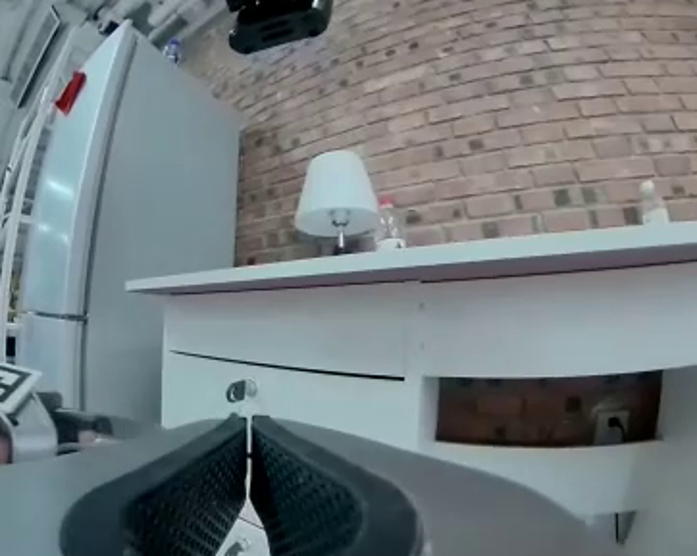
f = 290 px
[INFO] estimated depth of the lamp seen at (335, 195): 63.2 centimeters
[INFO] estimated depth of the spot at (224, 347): 30.1 centimeters
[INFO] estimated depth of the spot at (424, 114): 81.6 centimeters
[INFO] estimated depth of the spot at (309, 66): 97.8 centimeters
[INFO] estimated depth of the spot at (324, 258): 21.0 centimeters
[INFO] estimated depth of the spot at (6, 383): 10.3 centimeters
